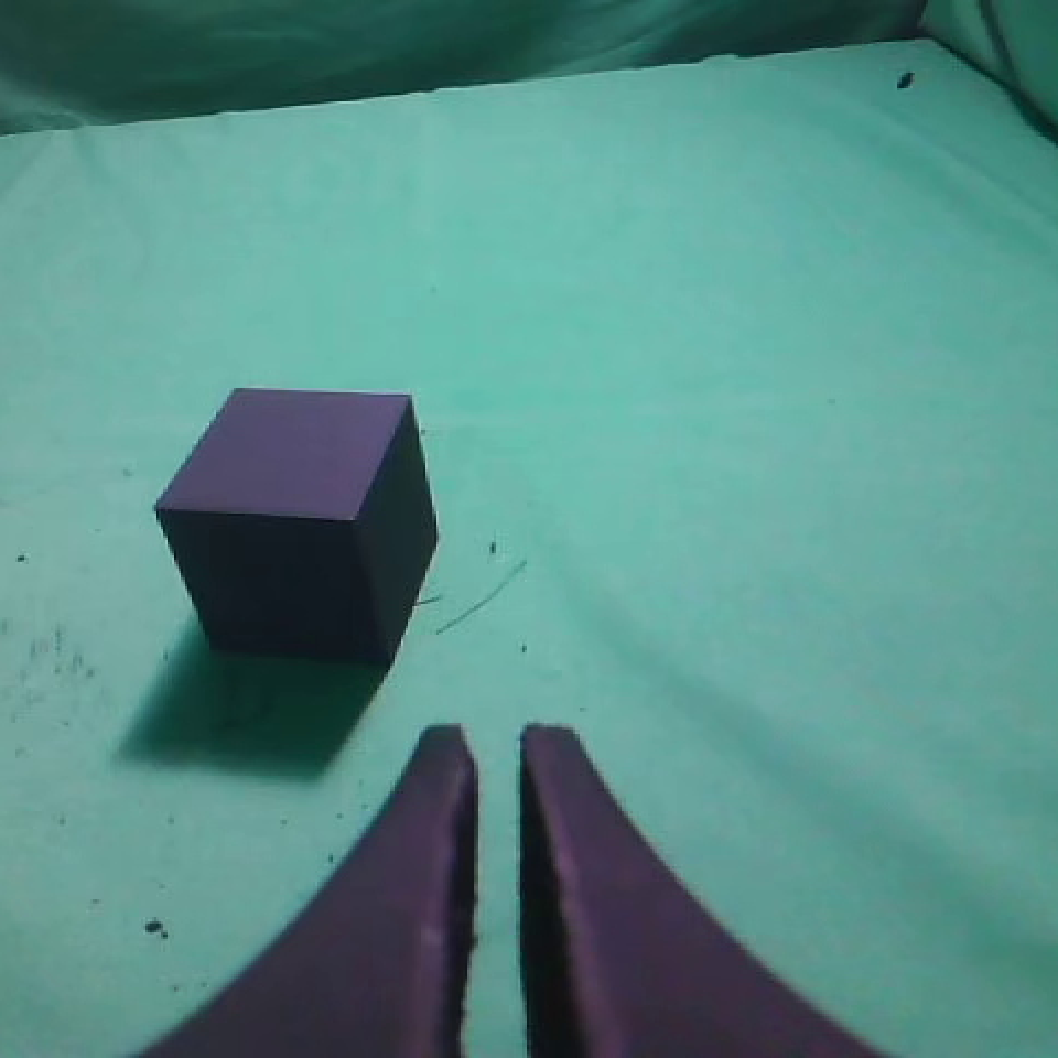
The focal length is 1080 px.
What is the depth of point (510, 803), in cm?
26.9
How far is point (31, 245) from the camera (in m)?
0.56
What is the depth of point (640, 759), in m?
0.28
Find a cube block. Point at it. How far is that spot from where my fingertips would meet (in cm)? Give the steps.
Where the fingertips would meet: pixel (486, 716), depth: about 12.1 cm
Cube block: pixel (298, 519), depth: about 27.7 cm
Ahead = object depth - fingertip depth = 27.7 - 12.1 = 15.6 cm
Right of the fingertips: about -5.0 cm
Down from the fingertips: about -1.8 cm
Total distance = sqrt(ahead^2 + right^2 + down^2) = sqrt(15.6^2 + (-5.0)^2 + (-1.8)^2) = 16.5 cm
